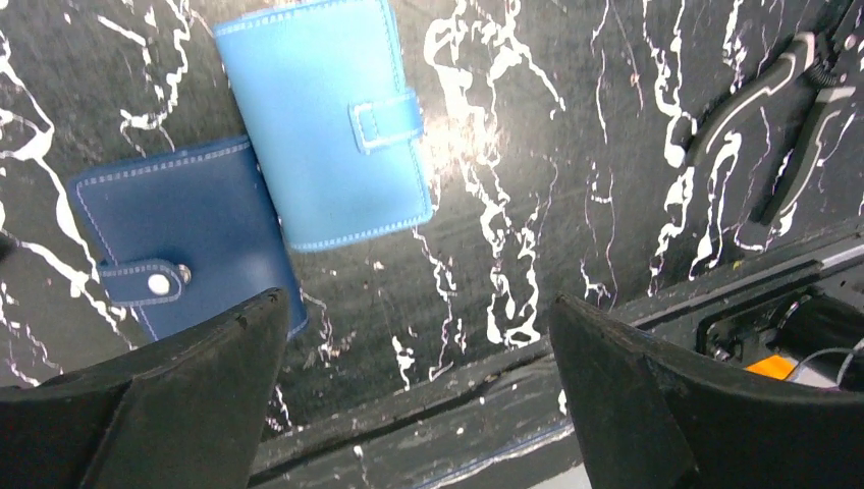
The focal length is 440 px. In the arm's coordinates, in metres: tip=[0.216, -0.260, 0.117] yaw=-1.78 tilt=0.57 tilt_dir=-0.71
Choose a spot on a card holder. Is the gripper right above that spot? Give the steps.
Card holder: pixel (328, 106)
Where the gripper would land: (374, 231)
Gap right in the image ≈ -0.017 m
Gap up in the image ≈ 0.058 m
Image right, in the arm's axes = (cos(yaw), sin(yaw)) = (cos(-1.78), sin(-1.78)) = (-0.208, -0.978)
Image up, in the arm's axes = (-sin(yaw), cos(yaw)) = (0.978, -0.208)
Move = gap right · image right + gap up · image up = -0.017 · (-0.208, -0.978) + 0.058 · (0.978, -0.208) = (0.060, 0.005) m
New position = tip + move = (0.216, -0.260) + (0.060, 0.005) = (0.276, -0.255) m
Length of the move = √(0.060² + 0.005²) = 0.060 m
Lined up (within 0.02 m)? 0.060 ≥ 0.02, so no
